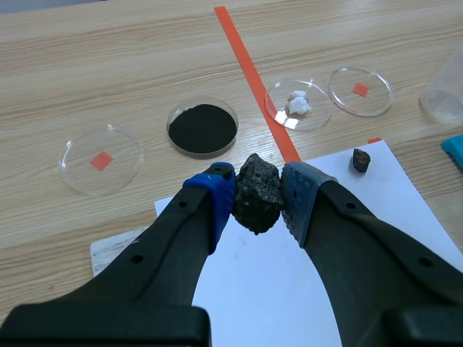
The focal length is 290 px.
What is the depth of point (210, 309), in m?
0.26
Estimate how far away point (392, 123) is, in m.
0.37
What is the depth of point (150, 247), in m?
0.08
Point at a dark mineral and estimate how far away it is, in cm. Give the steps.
Position in the image: (259, 202)
Edges: (236, 181), (281, 210)
Span in pixels = sqrt((281 - 236)**2 + (210 - 181)**2) = 54 px
True span ~ 2.5 cm
Depth = focal length * true span / span in pixels = 290 * 2.5 / 54 = 13.4 cm
